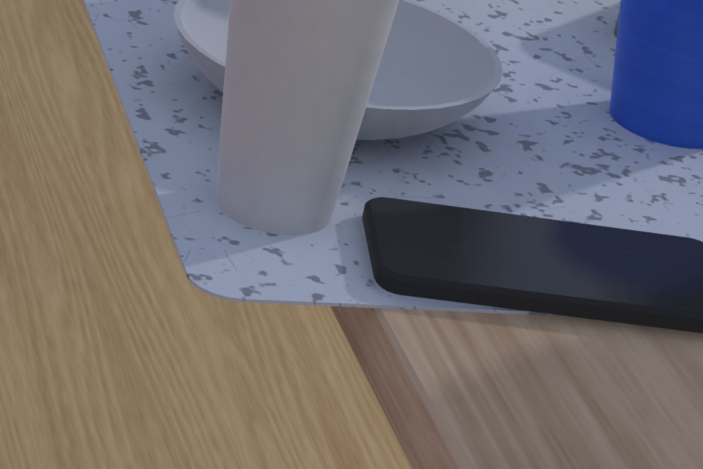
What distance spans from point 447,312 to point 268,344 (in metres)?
1.61

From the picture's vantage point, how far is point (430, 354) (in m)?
0.80

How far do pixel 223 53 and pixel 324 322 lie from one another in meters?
1.53

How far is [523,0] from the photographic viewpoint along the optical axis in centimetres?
116.0

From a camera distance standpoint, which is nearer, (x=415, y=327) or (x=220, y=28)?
(x=415, y=327)

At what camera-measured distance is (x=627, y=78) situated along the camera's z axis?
3.337ft

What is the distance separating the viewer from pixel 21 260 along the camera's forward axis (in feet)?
8.22

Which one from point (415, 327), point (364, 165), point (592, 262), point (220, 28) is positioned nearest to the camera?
point (415, 327)

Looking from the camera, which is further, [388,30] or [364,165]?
[364,165]

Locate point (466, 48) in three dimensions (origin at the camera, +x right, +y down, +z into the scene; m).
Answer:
(0.052, -0.083, 1.006)

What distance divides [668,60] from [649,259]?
144mm

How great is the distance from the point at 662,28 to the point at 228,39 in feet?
0.77

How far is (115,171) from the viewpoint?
2757 mm

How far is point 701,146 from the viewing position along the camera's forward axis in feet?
3.35

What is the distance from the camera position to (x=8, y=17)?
10.286ft

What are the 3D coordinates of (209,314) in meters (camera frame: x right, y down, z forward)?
(-0.158, 0.088, 2.475)

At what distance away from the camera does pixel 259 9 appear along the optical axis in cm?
82.1

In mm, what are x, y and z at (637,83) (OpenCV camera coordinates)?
(129, -68, 1012)

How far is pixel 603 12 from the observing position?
116.6 centimetres

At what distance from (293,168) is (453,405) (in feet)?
0.41

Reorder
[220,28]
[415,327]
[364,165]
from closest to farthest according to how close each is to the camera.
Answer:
1. [415,327]
2. [364,165]
3. [220,28]
